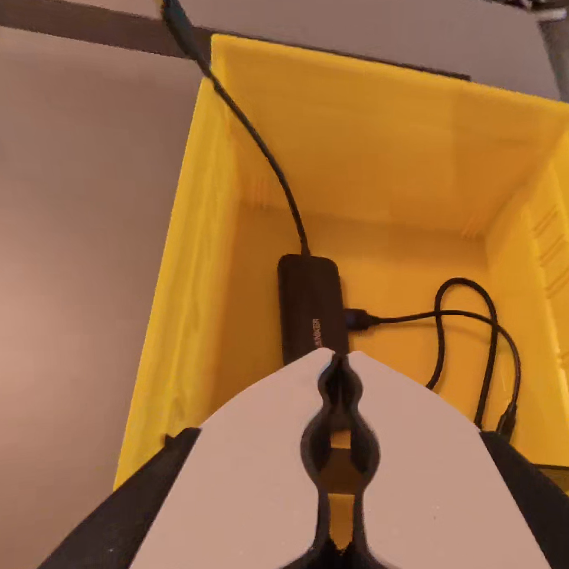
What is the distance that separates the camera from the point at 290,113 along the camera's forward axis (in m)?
0.308

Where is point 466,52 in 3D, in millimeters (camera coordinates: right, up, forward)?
(183, 219, 508)

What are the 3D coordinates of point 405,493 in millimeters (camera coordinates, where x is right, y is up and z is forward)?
(21, -36, 74)

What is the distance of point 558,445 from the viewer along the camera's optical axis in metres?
0.225

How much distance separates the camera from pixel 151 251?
0.330 m

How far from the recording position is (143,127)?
0.397 metres

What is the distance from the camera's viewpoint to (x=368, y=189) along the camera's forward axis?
341mm

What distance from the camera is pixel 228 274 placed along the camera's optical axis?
319 mm

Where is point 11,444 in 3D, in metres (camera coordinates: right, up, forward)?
(-0.137, -0.084, 0.248)

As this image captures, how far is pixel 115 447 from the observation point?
25.0cm

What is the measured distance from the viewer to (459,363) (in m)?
0.293

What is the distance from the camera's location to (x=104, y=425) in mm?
257
